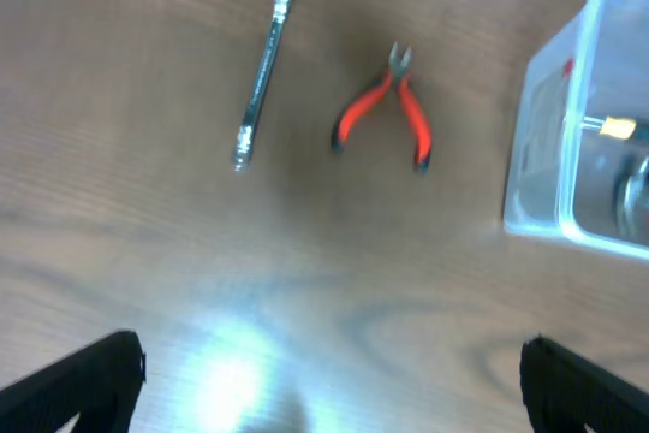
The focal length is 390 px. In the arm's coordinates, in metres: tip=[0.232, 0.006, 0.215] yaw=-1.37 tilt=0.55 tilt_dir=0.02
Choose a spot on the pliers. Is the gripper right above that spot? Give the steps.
Pliers: pixel (396, 77)
Spot straight below the gripper: (300, 282)
Error right in the picture ≈ 0.081 m
Error up in the picture ≈ 0.176 m
Picture right, in the arm's axes = (cos(yaw), sin(yaw)) = (cos(-1.37), sin(-1.37)) = (0.199, -0.980)
Picture up, in the arm's axes = (-sin(yaw), cos(yaw)) = (0.980, 0.199)
Move = error right × picture right + error up × picture up = 0.081 × (0.199, -0.980) + 0.176 × (0.980, 0.199) = (0.189, -0.044) m
New position = tip + move = (0.232, 0.006) + (0.189, -0.044) = (0.421, -0.038) m
Length of the move = √(0.189² + (-0.044)²) = 0.194 m
Lined up (within 0.02 m)? 0.194 ≥ 0.02, so no
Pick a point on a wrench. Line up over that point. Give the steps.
Wrench: pixel (243, 150)
Spot straight below the gripper: (300, 282)
Error right in the picture ≈ -0.049 m
Error up in the picture ≈ 0.107 m
Picture right, in the arm's axes = (cos(yaw), sin(yaw)) = (cos(-1.37), sin(-1.37)) = (0.199, -0.980)
Picture up, in the arm's axes = (-sin(yaw), cos(yaw)) = (0.980, 0.199)
Move = error right × picture right + error up × picture up = -0.049 × (0.199, -0.980) + 0.107 × (0.980, 0.199) = (0.095, 0.069) m
New position = tip + move = (0.232, 0.006) + (0.095, 0.069) = (0.327, 0.075) m
Length of the move = √(0.095² + 0.069²) = 0.117 m
Already lined up (within 0.02 m)? 0.117 ≥ 0.02, so no
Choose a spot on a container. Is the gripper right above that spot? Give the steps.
Container: pixel (625, 65)
Spot straight below the gripper: (300, 282)
Error right in the picture ≈ 0.295 m
Error up in the picture ≈ 0.198 m
Picture right, in the arm's axes = (cos(yaw), sin(yaw)) = (cos(-1.37), sin(-1.37)) = (0.199, -0.980)
Picture up, in the arm's axes = (-sin(yaw), cos(yaw)) = (0.980, 0.199)
Move = error right × picture right + error up × picture up = 0.295 × (0.199, -0.980) + 0.198 × (0.980, 0.199) = (0.253, -0.250) m
New position = tip + move = (0.232, 0.006) + (0.253, -0.250) = (0.485, -0.244) m
Length of the move = √(0.253² + (-0.250)²) = 0.356 m
Lined up (within 0.02 m)? 0.356 ≥ 0.02, so no
